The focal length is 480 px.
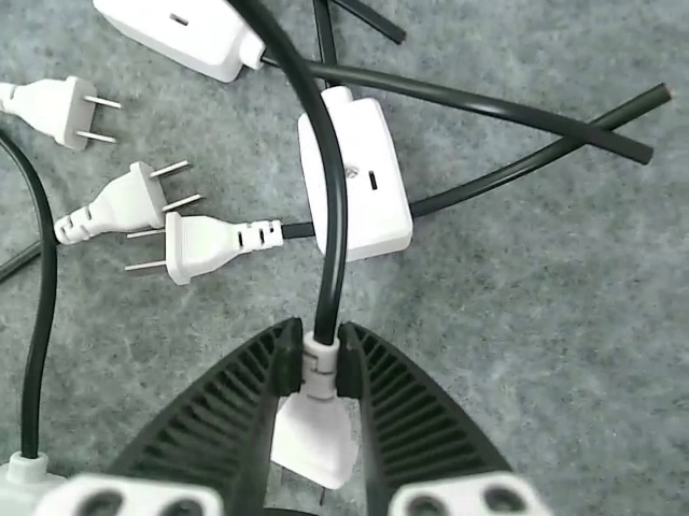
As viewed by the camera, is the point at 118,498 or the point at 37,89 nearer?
the point at 118,498

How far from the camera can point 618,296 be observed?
0.168 metres

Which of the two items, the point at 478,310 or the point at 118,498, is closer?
the point at 118,498

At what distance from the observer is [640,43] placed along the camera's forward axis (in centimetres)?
17.2

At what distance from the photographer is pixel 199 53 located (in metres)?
0.161

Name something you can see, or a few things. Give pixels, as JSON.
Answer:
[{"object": "white plug", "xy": [313, 435]}]

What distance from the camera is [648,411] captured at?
16.6 centimetres

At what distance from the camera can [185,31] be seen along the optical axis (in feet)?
0.527

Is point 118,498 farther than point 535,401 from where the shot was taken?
No

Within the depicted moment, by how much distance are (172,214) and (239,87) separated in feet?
0.174

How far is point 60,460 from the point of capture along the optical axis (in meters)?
0.176

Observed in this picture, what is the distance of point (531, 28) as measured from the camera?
0.571ft

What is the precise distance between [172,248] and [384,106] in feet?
0.293

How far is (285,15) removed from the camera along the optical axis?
17.8 cm

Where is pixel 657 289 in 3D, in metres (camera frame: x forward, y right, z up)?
(0.168, 0.104, -0.011)

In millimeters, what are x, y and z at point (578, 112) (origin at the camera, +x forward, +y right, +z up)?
(172, 79, 52)

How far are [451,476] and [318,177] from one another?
101 millimetres

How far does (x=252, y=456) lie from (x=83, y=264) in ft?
0.420
